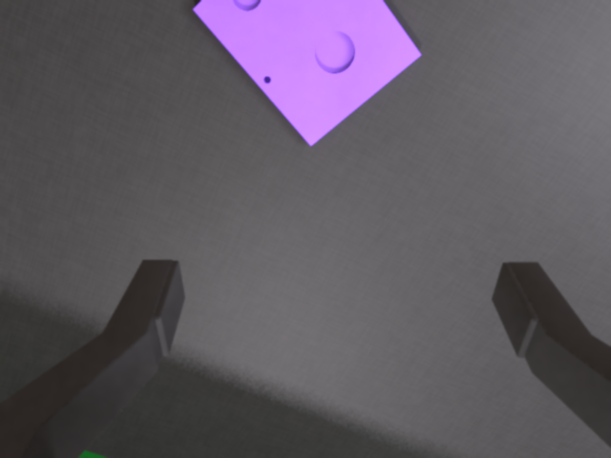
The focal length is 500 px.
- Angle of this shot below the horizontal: 65°
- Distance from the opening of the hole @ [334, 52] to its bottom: 4 mm
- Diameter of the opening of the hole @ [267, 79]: 6 mm
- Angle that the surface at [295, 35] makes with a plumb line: 90°
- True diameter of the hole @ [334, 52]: 32 mm
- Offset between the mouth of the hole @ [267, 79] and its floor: 6 mm
